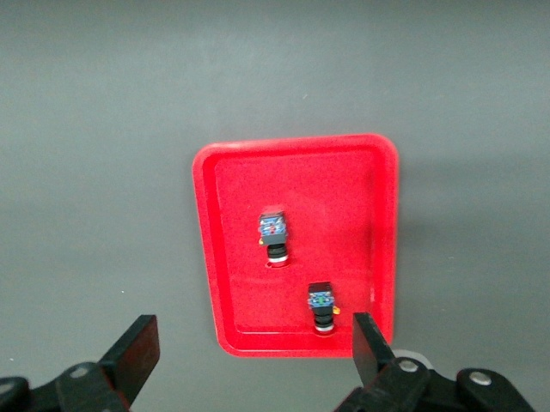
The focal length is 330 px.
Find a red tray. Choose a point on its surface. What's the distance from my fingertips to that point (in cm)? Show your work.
Where the fingertips would meet: pixel (256, 335), depth ≈ 16.4 cm
Red tray: pixel (333, 184), depth ≈ 45.0 cm
Forward = object depth - fingertip depth = 45.0 - 16.4 = 28.6 cm
Right of the fingertips ≈ 8.5 cm
Down from the fingertips ≈ -9.7 cm
Straight-line distance = √(forward² + right² + down²) = √(28.6² + 8.5² + (-9.7)²) = 31.4 cm
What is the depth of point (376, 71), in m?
0.408
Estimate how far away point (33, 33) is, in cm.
43.1
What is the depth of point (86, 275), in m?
0.529
